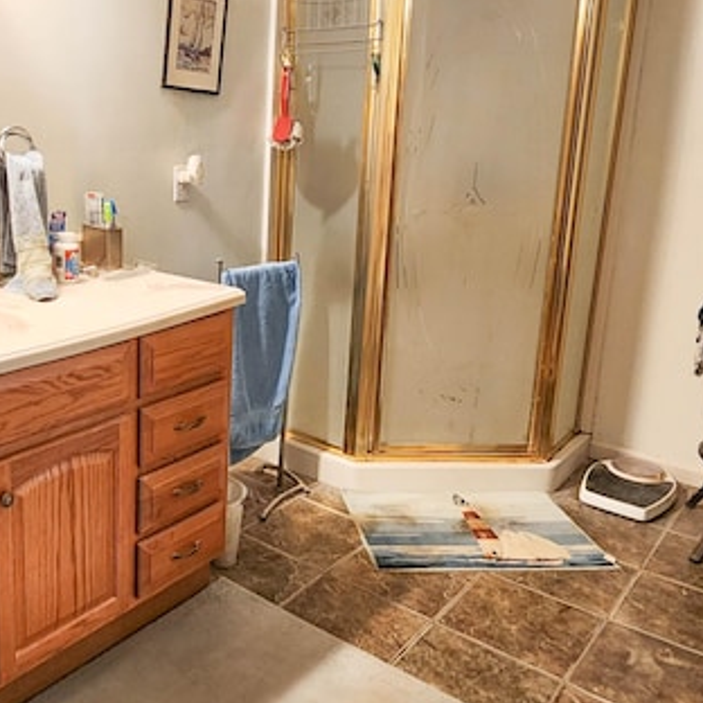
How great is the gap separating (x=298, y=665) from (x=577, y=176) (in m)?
1.81

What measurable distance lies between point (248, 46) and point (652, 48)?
4.70 ft

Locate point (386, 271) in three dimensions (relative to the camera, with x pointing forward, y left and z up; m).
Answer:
(2.73, -0.10, 0.28)

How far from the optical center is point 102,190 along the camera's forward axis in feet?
7.16

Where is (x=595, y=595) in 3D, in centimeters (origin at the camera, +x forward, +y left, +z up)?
(242, -66, -68)

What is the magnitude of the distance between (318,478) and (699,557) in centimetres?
120

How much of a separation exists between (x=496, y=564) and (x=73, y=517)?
1.38 m

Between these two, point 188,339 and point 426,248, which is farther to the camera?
point 426,248

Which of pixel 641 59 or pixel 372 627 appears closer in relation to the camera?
pixel 372 627

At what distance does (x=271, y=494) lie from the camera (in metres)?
2.77

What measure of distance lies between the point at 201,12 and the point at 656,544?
2.23 meters

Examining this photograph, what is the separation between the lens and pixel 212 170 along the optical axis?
258 cm

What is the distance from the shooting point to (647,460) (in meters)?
3.27

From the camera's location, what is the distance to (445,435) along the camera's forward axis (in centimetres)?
296

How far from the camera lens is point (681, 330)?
3111 millimetres

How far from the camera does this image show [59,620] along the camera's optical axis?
164 cm

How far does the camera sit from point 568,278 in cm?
288

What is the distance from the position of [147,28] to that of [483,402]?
173cm

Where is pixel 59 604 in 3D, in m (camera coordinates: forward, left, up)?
(1.63, 0.63, -0.54)

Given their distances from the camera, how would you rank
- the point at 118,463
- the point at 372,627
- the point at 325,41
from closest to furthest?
the point at 118,463
the point at 372,627
the point at 325,41

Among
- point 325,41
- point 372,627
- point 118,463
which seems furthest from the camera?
point 325,41

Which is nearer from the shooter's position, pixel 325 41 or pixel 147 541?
pixel 147 541

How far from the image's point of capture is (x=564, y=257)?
2837 millimetres
